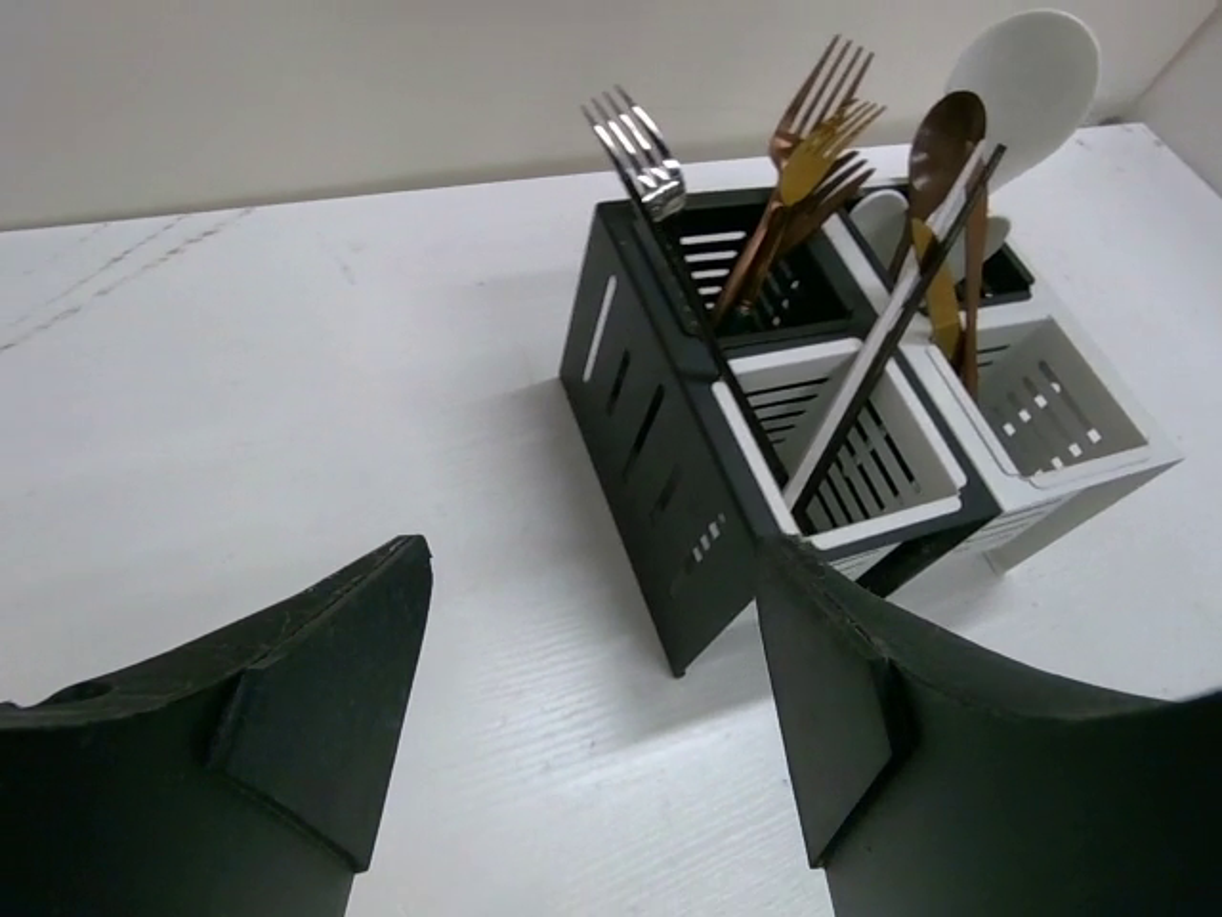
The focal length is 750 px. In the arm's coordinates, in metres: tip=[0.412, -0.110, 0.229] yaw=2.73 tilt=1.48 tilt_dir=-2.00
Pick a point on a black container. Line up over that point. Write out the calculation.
Black container: at (646, 373)
Where the gripper would land: (509, 777)
Error right in the image ≈ 0.039 m
Error up in the image ≈ 0.144 m
Image right, in the arm's axes = (cos(yaw), sin(yaw)) = (cos(2.73), sin(2.73)) = (-0.916, 0.400)
Image up, in the arm's axes = (-sin(yaw), cos(yaw)) = (-0.400, -0.916)
Move = error right · image right + error up · image up = 0.039 · (-0.916, 0.400) + 0.144 · (-0.400, -0.916) = (-0.093, -0.116) m
Goal = tip + move = (0.412, -0.110) + (-0.093, -0.116) = (0.319, -0.226) m
Length of the move = √((-0.093)² + (-0.116)²) = 0.149 m
Lined up to begin with (within 0.02 m)? 0.149 ≥ 0.02, so no
